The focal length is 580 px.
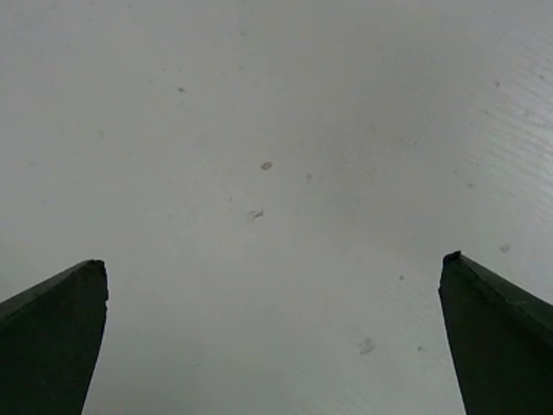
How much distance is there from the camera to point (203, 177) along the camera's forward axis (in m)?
0.322

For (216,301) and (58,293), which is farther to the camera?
(216,301)

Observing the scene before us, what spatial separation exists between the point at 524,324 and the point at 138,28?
306mm

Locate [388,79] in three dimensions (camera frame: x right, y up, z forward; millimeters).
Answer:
(59, 67, 298)

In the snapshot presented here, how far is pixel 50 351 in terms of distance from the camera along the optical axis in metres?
0.116

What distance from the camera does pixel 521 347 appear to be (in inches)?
3.77

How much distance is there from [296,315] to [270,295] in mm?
18

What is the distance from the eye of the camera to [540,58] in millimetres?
277

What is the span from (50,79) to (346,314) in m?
0.232

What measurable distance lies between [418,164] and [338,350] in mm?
102

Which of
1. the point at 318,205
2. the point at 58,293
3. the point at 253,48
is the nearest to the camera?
the point at 58,293

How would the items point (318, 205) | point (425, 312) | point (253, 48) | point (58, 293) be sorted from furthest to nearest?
point (253, 48)
point (318, 205)
point (425, 312)
point (58, 293)

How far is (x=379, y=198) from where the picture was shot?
0.960ft

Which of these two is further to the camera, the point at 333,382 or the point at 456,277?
the point at 333,382

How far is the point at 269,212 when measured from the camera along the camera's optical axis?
12.17 inches

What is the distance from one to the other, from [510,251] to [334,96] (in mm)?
119

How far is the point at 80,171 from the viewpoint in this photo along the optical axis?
346 millimetres

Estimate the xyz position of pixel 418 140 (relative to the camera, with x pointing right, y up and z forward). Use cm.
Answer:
(7.3, 3.4, 29.0)

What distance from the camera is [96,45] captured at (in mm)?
352

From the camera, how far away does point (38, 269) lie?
1.137ft

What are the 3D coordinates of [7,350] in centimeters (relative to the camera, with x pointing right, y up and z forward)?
(-4.6, -2.4, 9.9)

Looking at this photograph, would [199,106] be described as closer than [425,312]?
No

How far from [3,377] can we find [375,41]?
0.255m
